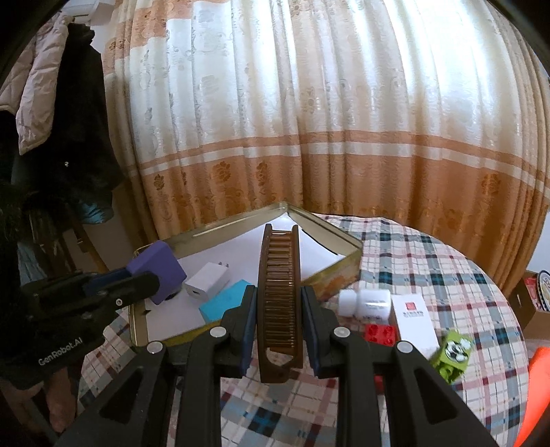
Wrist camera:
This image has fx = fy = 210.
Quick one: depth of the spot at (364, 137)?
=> The depth at the spot at (364, 137) is 47.4 cm.
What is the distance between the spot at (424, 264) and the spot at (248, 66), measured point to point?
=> Measured point to point, the spot at (424, 264) and the spot at (248, 66) are 67.5 cm apart.
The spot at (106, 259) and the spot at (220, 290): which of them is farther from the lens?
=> For the spot at (106, 259) versus the spot at (220, 290), the deeper object is the spot at (106, 259).
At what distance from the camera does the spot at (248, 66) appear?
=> The estimated depth of the spot at (248, 66) from the camera is 48.2 cm.
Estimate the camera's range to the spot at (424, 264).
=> The photo places the spot at (424, 264) at a depth of 26.4 cm.
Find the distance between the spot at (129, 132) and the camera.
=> From the lens, the spot at (129, 132) is about 80.3 cm away.
